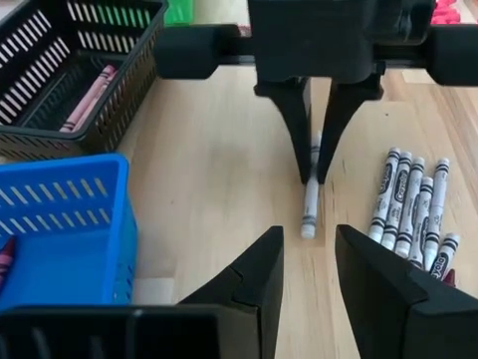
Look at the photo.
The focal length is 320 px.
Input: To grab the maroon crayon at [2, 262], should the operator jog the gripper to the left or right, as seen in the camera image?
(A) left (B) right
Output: A
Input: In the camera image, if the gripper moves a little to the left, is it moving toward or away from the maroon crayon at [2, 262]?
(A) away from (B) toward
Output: B
